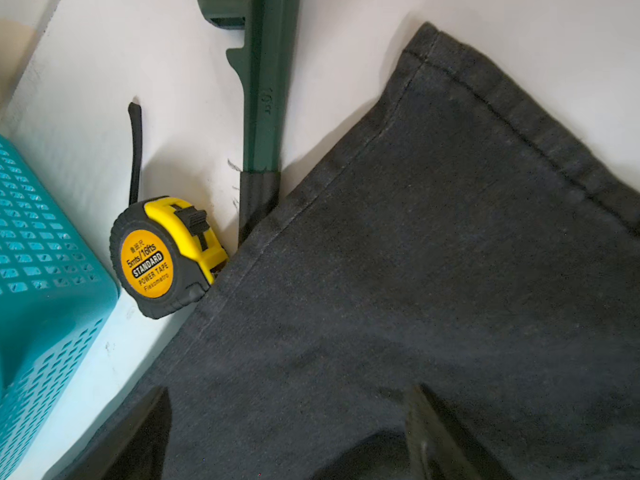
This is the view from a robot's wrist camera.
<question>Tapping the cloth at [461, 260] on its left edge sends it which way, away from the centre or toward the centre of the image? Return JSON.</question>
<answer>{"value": "away from the centre"}</answer>
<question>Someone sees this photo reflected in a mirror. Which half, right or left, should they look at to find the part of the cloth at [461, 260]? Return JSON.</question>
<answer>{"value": "left"}</answer>
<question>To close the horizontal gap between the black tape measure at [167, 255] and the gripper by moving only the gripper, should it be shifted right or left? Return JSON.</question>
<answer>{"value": "left"}</answer>
